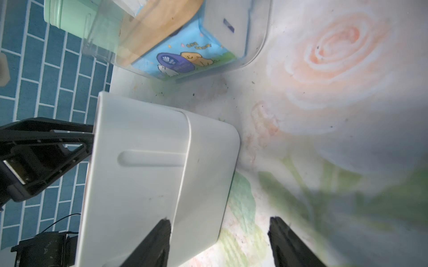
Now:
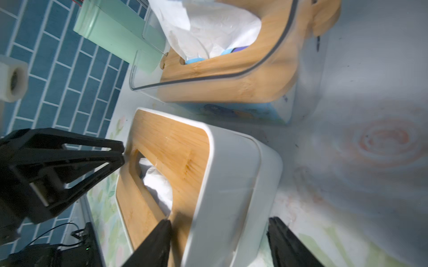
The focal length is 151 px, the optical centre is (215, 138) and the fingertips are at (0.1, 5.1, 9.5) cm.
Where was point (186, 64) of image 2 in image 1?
[133, 19]
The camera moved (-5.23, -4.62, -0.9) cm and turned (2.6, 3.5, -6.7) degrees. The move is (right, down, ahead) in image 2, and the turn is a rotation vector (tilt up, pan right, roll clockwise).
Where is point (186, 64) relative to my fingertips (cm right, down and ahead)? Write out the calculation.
In image 1: (133, 19)
Lens distortion: small
With the camera's turn undone = (133, 19) rotated by (-2.6, -3.5, 6.7) degrees = (138, 17)
Parallax in x = 138 - 186 = -48 px
Pixels from centre = 138 - 215 = -77 px
Depth = (focal length * move right - pixels from centre * move ahead) / parallax = (151 * (-5.23) - (-77) * (-0.9)) / (-48) = (-789.73 - 69.3) / (-48) = -859.03 / (-48) = 17.9 cm
Right of the camera ≈ -3.5 cm
Down from the camera ≈ -8.2 cm
Offset = (right, down, depth) - fingertips = (-3.5, -8.2, 17.9) - (0.1, 5.1, 9.5) = (-3.6, -13.3, 8.4) cm
Between the fingers? no
